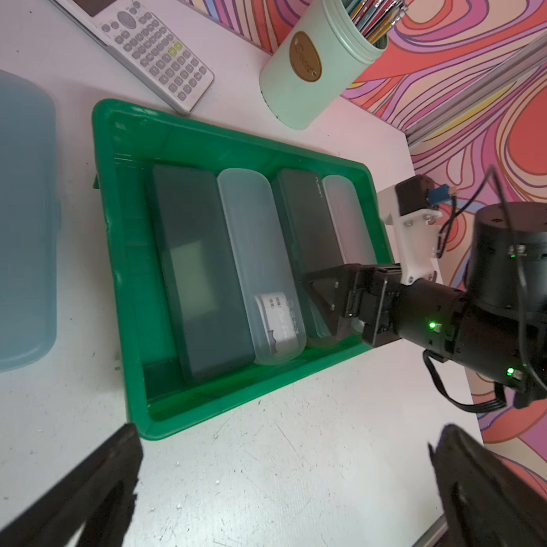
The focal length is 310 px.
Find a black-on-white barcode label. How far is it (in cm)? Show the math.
Pixel: (278, 310)
Opposite edges: (273, 293), (289, 350)
Apparent size = sqrt((289 - 273)^2 + (350 - 293)^2) = 59 px
True size ≈ 6.3 cm
Depth = focal length * true size / apparent size = 310 * 6.3 / 59 = 33.1 cm
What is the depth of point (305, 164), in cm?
40.1
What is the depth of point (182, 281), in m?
0.280
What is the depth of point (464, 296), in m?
0.258
